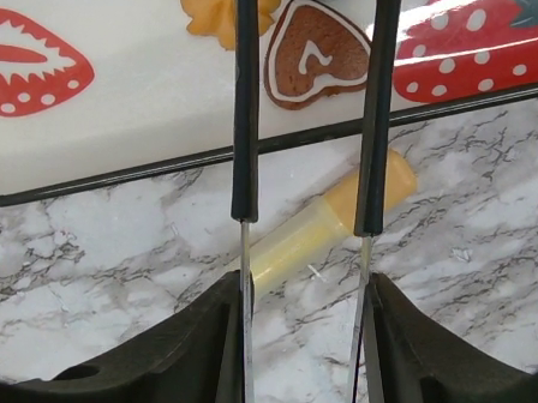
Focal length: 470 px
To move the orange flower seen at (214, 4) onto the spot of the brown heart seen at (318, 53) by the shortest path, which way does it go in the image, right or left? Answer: right
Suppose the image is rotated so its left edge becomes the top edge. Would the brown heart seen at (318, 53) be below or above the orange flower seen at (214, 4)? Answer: below
